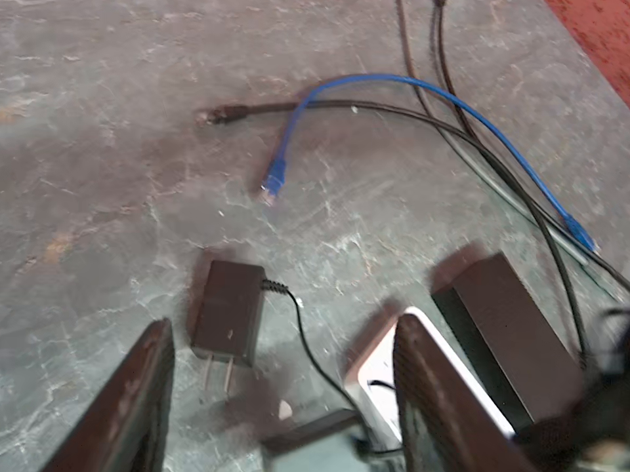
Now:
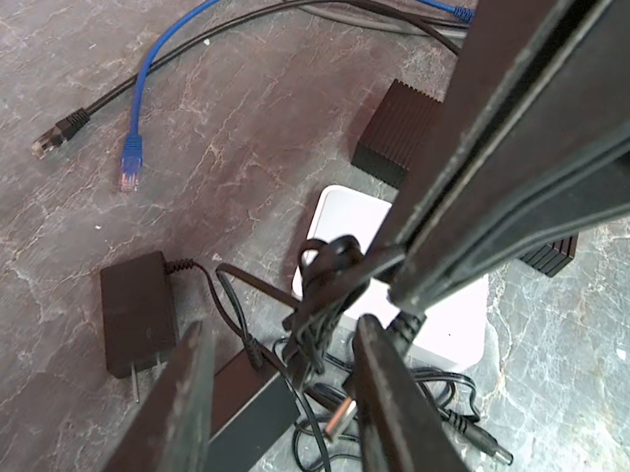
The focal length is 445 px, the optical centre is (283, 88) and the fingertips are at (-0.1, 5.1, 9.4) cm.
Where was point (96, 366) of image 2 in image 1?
[182, 329]
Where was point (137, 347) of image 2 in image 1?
[218, 340]
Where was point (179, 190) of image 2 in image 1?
[290, 224]
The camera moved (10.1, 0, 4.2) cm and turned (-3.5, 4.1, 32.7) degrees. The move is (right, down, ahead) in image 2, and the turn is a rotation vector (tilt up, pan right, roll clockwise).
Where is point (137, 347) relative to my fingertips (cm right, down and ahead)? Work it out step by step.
In image 1: (218, 340)
Lens distortion: small
Without the rotation = (218, 340) rotated by (3.5, -4.1, -32.7) degrees = (325, 311)
Shift in x = 325 - 137 = 188 px
Pixels from centre = 325 - 283 = 42 px
Depth = (focal length * move right - pixels from centre * move ahead) / shift = (445 * 10.1 - 42 * 4.2) / 188 = (4494.5 - 176.4) / 188 = 4318.1 / 188 = 23.0 cm
Right of the camera ~ -7.5 cm
Down from the camera ~ 12.6 cm
Offset = (right, down, depth) - fingertips = (-7.5, 12.6, 23.0) - (-0.1, 5.1, 9.4) = (-7.4, 7.5, 13.6) cm
Between the fingers? no
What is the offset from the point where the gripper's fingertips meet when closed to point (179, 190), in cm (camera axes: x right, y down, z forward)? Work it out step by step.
In image 1: (290, 224)
Lens distortion: small
Without the rotation = (290, 224) rotated by (3.5, -4.1, -32.7) degrees = (323, 180)
Shift in x = 323 - 179 = 144 px
Pixels from centre = 323 - 283 = 40 px
Depth = (focal length * move right - pixels from centre * move ahead) / shift = (445 * 10.1 - 40 * 4.2) / 144 = (4494.5 - 168) / 144 = 4326.5 / 144 = 30.0 cm
Right of the camera ~ -7.0 cm
Down from the camera ~ 6.5 cm
Offset = (right, down, depth) - fingertips = (-7.0, 6.5, 30.0) - (-0.1, 5.1, 9.4) = (-6.9, 1.4, 20.6) cm
Between the fingers? no
